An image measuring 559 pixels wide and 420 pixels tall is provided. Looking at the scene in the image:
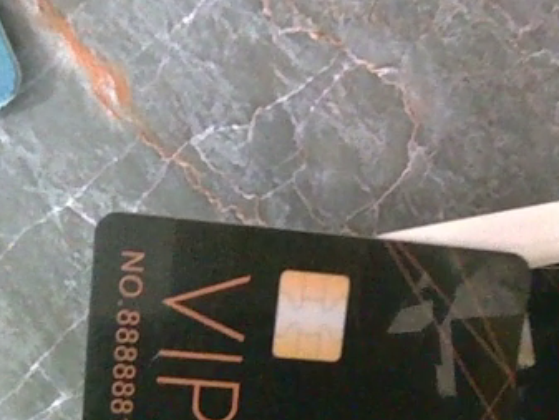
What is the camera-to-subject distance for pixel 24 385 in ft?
0.392

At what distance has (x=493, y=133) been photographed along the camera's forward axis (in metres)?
0.123

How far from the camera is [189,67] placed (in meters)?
0.118

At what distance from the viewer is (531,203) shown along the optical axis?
0.125m

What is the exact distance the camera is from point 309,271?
0.078 meters

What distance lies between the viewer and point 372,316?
79 millimetres

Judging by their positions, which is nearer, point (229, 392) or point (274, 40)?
point (229, 392)

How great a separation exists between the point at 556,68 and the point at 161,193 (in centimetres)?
7.9

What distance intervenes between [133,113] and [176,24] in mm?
17

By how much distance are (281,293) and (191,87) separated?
5.3 cm

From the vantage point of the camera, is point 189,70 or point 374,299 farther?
point 189,70

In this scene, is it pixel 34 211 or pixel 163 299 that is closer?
pixel 163 299

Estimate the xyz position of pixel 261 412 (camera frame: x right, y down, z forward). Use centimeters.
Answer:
(-0.2, 2.5, 7.9)

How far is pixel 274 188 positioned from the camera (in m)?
0.120

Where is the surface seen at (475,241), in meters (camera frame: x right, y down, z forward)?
(0.026, 0.004, 0.084)

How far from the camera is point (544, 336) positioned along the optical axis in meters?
0.082
